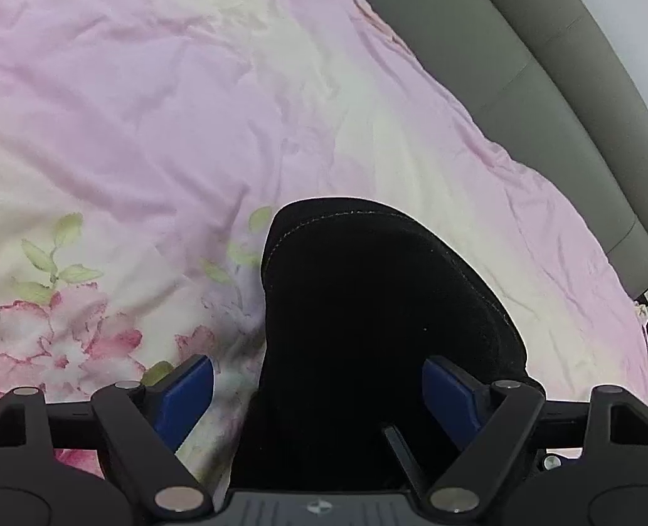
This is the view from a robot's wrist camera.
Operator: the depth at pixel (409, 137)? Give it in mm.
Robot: 653 mm, roughly.
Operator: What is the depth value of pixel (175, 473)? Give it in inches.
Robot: Somewhere near 2.7 in.
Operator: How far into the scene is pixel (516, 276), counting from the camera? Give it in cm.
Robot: The depth is 74.0 cm.
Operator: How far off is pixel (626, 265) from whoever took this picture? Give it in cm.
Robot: 130.1 cm or so.
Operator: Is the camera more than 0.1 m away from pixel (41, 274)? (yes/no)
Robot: yes
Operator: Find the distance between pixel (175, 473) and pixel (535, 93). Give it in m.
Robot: It comes to 1.284 m.
